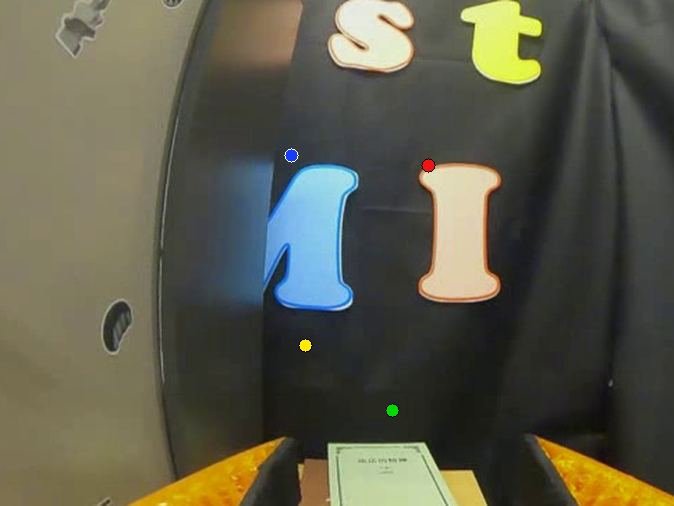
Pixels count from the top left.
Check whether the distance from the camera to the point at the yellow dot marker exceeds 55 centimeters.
yes

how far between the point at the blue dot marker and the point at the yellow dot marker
About 39.8 centimeters apart.

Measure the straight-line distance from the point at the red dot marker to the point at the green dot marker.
Approximately 54.5 centimeters.

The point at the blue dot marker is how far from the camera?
Close to 80.7 centimeters.

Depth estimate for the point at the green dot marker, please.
81.3 centimeters from the camera.

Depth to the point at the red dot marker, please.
81.3 centimeters, roughly.

